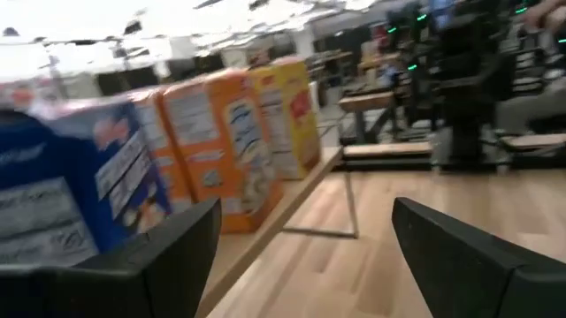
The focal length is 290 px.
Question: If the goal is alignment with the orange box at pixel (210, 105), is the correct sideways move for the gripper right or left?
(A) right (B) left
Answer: (B) left

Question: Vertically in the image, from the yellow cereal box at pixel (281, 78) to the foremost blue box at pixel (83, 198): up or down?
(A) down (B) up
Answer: (A) down

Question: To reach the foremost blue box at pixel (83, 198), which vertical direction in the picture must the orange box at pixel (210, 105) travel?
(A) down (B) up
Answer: (A) down

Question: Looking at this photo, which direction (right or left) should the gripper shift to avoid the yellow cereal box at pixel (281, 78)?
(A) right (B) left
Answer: (A) right

